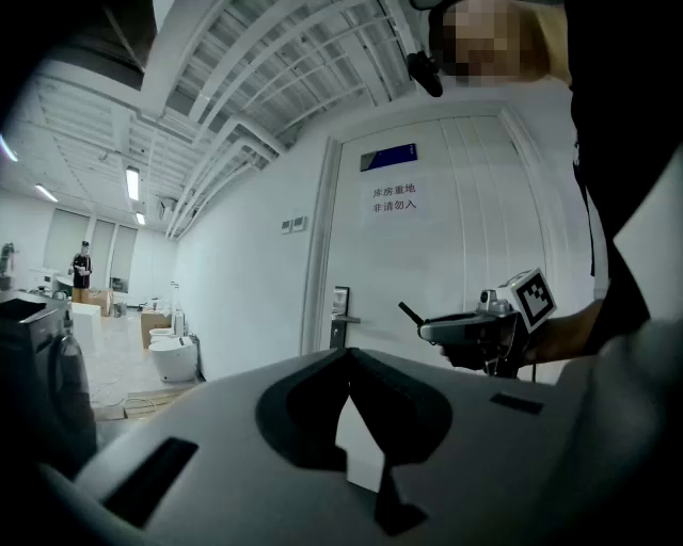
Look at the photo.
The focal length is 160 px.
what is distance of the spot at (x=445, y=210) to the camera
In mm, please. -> Close to 535 millimeters.
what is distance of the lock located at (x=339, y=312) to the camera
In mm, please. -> Close to 681 millimeters.
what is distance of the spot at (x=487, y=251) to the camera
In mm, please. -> Close to 447 millimeters.
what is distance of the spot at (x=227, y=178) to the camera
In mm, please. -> Close to 1532 millimeters.
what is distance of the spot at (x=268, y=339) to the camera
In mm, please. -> Close to 897 millimeters.
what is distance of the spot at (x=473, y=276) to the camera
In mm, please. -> Close to 463 millimeters.
